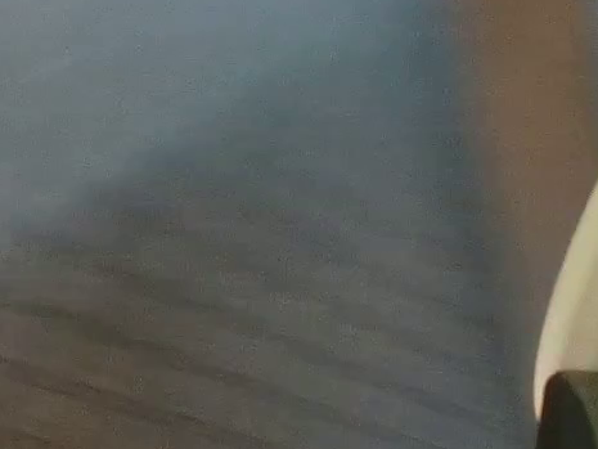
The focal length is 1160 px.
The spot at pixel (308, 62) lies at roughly 199 millimeters from the camera.
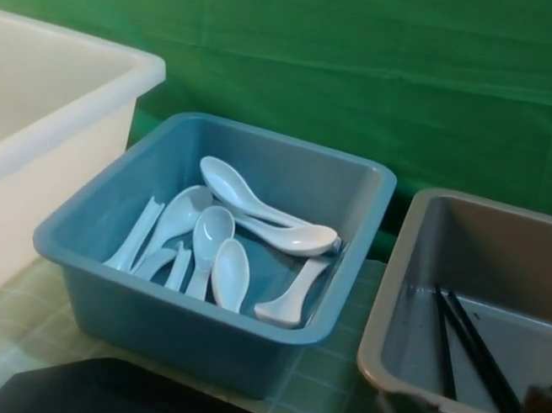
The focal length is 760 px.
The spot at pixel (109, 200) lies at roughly 599 millimeters from the camera.
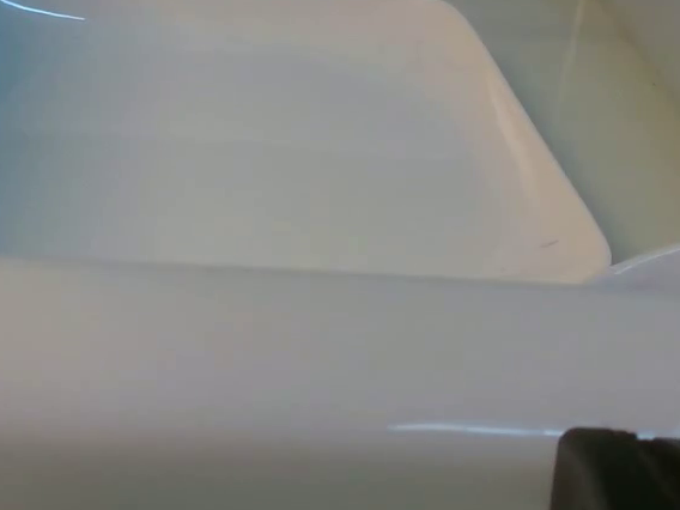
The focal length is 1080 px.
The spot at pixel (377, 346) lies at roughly 129 millimeters from the camera.
